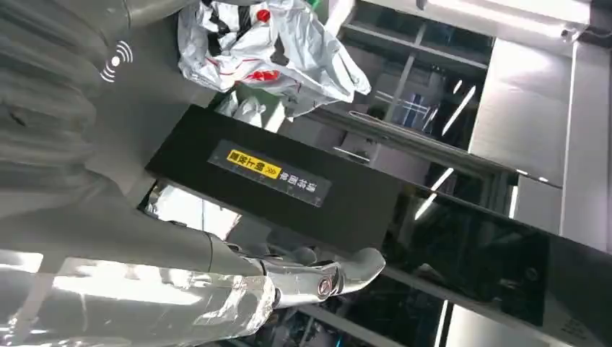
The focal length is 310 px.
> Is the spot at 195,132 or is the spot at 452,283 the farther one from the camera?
The spot at 195,132.
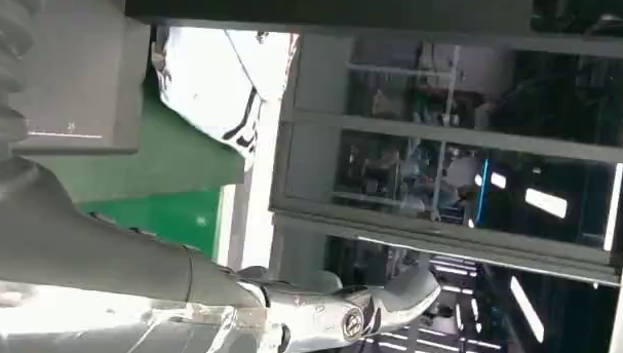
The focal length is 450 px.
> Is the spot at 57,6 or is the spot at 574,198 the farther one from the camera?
The spot at 574,198.
